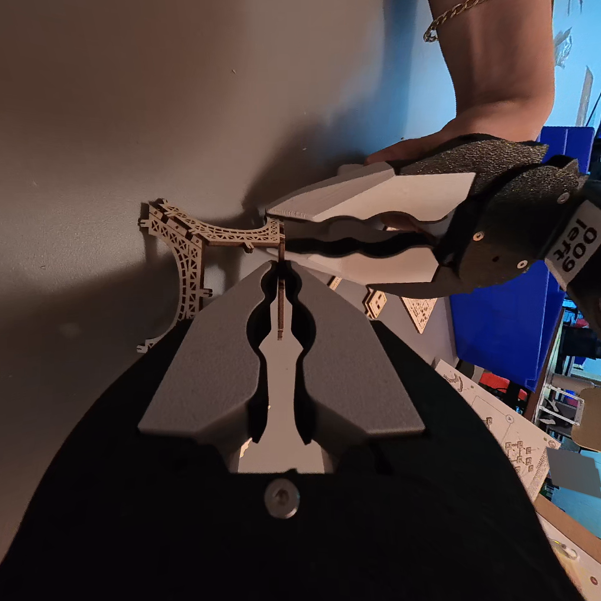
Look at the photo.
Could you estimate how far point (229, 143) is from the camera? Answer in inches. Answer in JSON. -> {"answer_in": 5.7}
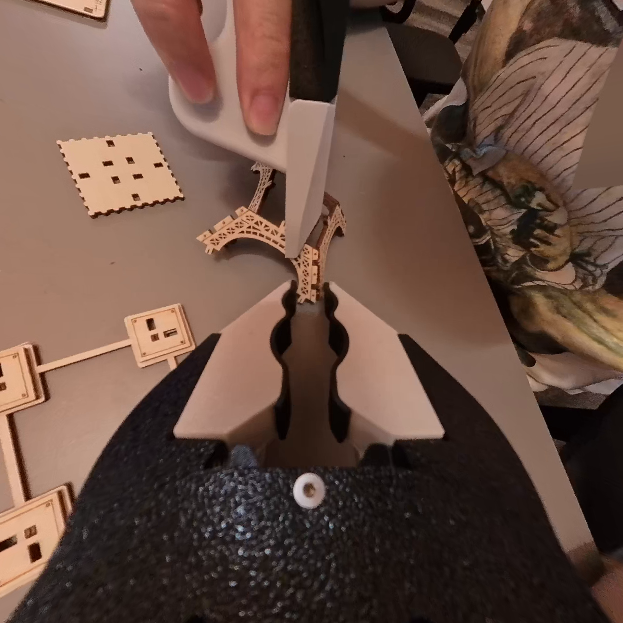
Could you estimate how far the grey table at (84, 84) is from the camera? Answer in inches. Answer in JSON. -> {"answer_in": 6.0}
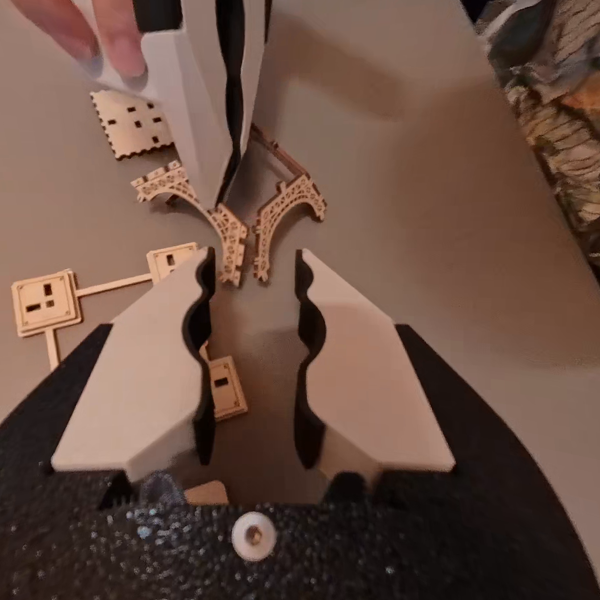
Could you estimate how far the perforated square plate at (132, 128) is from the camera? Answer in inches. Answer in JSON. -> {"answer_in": 7.2}
